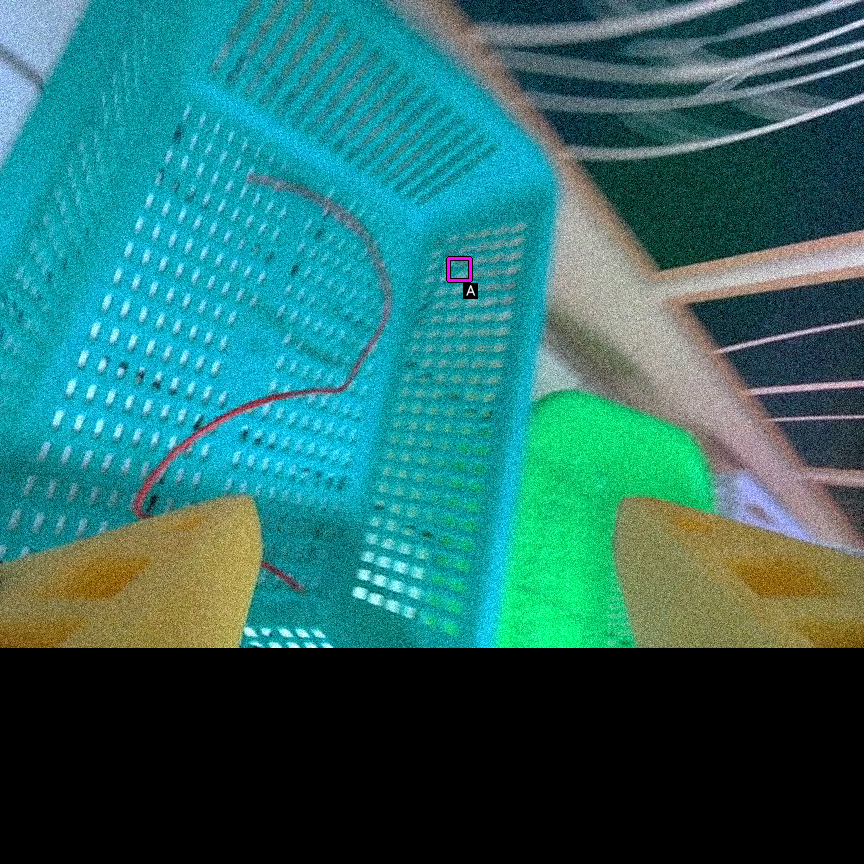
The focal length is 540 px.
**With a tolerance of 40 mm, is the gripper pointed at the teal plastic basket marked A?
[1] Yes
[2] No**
2

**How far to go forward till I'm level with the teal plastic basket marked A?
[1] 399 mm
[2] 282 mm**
2

